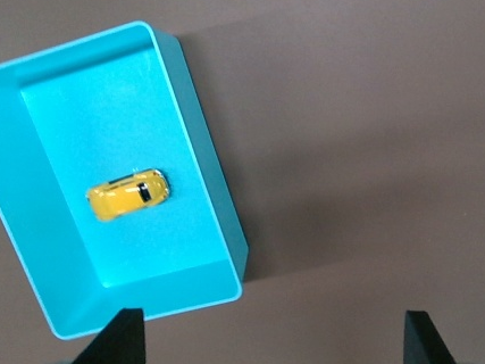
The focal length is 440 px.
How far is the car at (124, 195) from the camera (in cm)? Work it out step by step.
Physical span ~ 10.1 cm
Edge pixels: (91, 207), (167, 182)
Span in pixels = sqrt((167 - 91)**2 + (207 - 182)**2) = 80 px
Depth = focal length * physical span / span in pixels = 440 * 10.1 / 80 = 55.5 cm
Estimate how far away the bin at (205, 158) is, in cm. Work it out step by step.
Physical span ~ 24.9 cm
Edge pixels: (2, 220), (214, 148)
Span in pixels = sqrt((214 - 2)**2 + (220 - 148)**2) = 224 px
Depth = focal length * physical span / span in pixels = 440 * 24.9 / 224 = 48.9 cm
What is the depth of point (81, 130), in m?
0.570
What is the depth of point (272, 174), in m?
0.573
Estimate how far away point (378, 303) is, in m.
0.608
